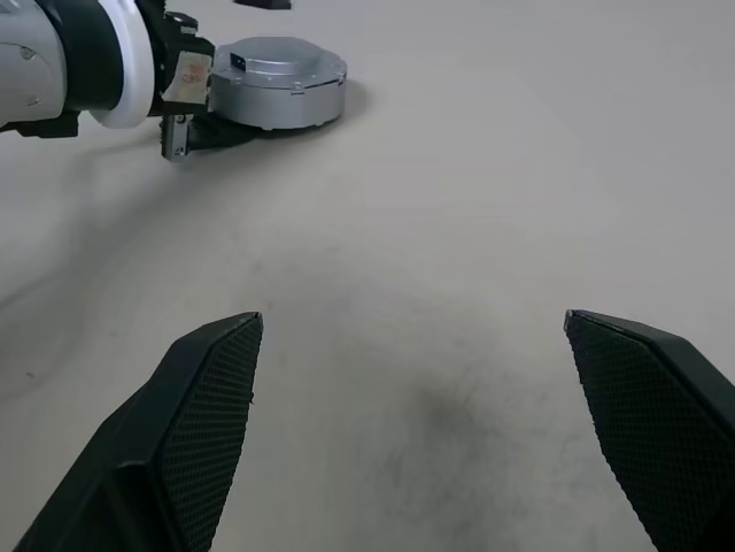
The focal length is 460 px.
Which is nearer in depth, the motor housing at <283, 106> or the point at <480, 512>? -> the point at <480, 512>
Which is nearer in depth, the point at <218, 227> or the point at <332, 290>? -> the point at <332, 290>
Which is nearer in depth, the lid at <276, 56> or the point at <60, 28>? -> the point at <60, 28>
